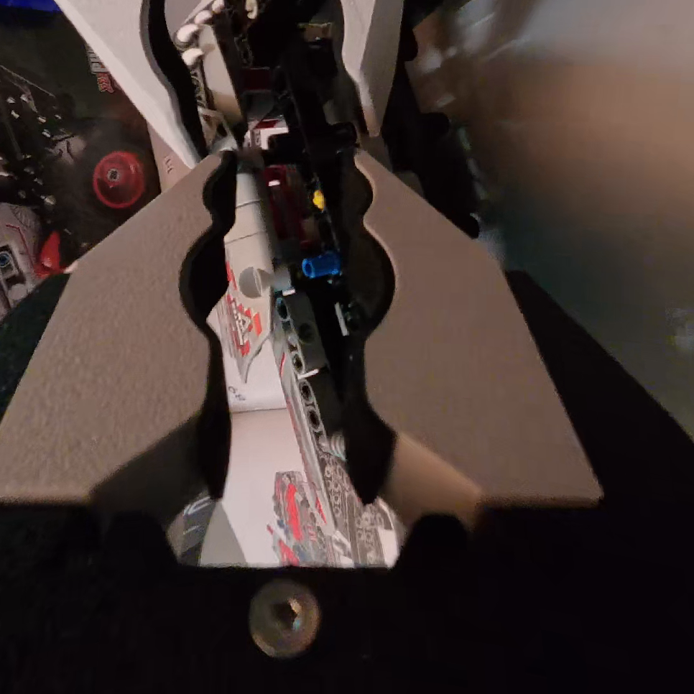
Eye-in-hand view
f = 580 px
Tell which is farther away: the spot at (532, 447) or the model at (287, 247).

I'd go with the model at (287, 247).

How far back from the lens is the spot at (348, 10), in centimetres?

I'd say 11.0 cm.

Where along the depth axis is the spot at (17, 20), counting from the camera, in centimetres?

Looks like 25.5 cm.

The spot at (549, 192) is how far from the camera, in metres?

Somewhere near 0.161 m.

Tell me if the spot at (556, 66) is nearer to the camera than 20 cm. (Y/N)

Y

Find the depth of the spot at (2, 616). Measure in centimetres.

Roughly 5.4 cm from the viewpoint.

